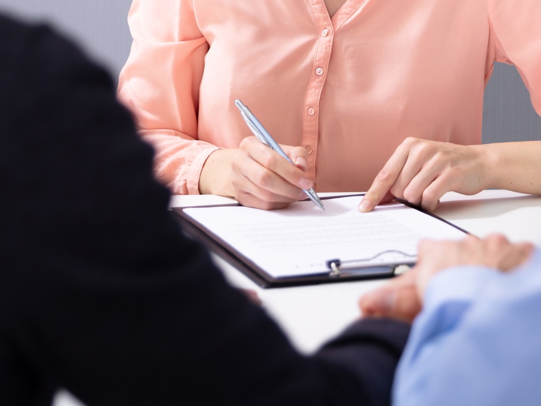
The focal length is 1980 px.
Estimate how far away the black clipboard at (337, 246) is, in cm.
173.3
